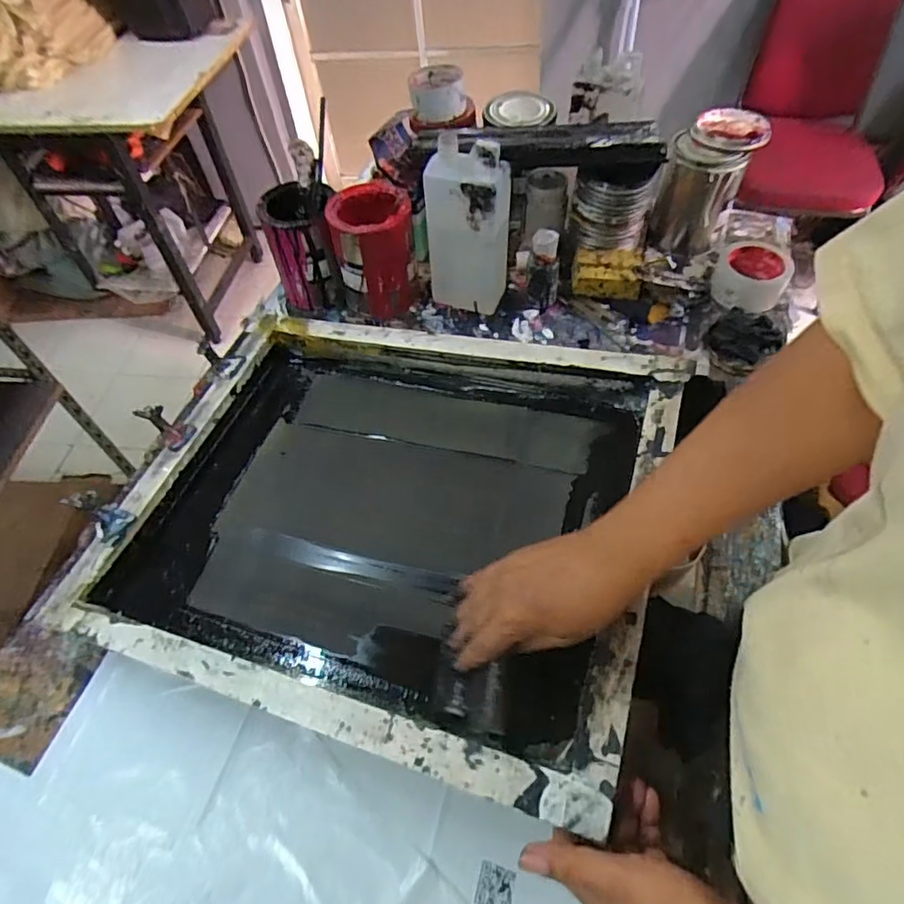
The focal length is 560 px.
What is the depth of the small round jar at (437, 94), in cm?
82.0
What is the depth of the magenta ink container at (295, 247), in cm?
80.6
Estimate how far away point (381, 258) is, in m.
0.719
